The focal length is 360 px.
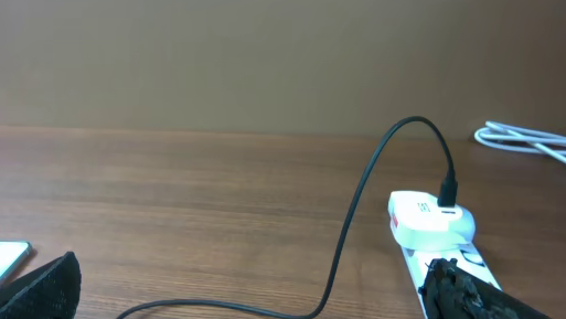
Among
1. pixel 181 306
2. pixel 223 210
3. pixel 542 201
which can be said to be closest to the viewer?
pixel 181 306

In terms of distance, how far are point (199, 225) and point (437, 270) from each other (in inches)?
13.51

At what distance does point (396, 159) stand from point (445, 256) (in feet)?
0.81

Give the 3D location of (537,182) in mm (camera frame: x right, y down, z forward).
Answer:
(346, 31, 518)

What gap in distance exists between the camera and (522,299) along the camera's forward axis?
0.34 metres

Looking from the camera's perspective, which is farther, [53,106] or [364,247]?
[53,106]

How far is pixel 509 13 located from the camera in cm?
54.6

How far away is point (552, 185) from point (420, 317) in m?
0.33

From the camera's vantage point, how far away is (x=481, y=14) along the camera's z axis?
1.795 feet

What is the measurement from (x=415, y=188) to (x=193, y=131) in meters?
0.38

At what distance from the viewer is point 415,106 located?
0.62 metres

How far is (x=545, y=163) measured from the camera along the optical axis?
1.865 ft

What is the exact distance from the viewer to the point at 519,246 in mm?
399

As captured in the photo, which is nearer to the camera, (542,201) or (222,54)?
(542,201)

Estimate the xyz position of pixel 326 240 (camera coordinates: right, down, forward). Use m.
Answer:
(0.045, 0.086, 0.395)

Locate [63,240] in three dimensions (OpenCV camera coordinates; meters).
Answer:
(-0.239, 0.088, 0.372)

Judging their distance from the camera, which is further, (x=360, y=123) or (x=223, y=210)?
(x=360, y=123)

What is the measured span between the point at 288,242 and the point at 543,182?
37.7 centimetres

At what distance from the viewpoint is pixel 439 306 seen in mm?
93

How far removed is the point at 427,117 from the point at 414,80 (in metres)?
0.07

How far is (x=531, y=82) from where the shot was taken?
597mm

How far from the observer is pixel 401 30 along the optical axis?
559mm

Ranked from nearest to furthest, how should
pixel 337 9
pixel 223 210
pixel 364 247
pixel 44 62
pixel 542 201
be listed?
pixel 364 247, pixel 223 210, pixel 542 201, pixel 337 9, pixel 44 62
